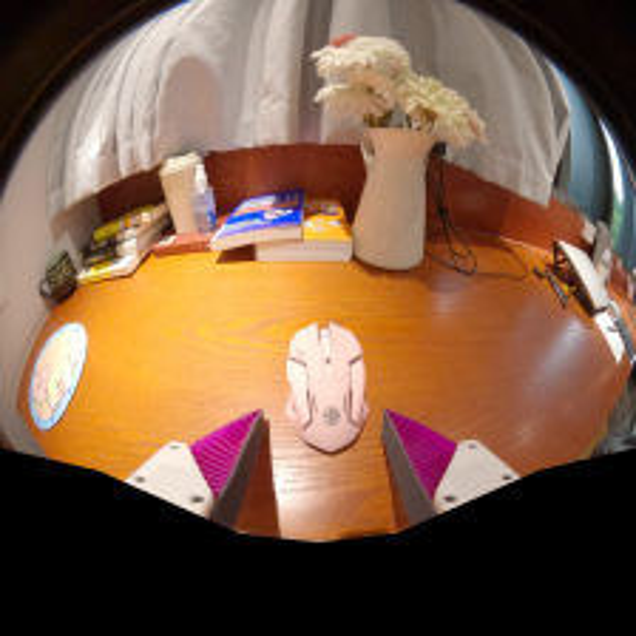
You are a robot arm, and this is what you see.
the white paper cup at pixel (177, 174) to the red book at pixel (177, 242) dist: 133 millimetres.
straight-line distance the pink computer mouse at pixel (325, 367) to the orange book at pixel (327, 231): 260 millimetres.
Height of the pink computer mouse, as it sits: 41 millimetres.
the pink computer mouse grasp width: 57 millimetres.
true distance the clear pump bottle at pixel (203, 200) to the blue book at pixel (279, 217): 146 millimetres.
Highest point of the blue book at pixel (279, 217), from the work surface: 63 millimetres.
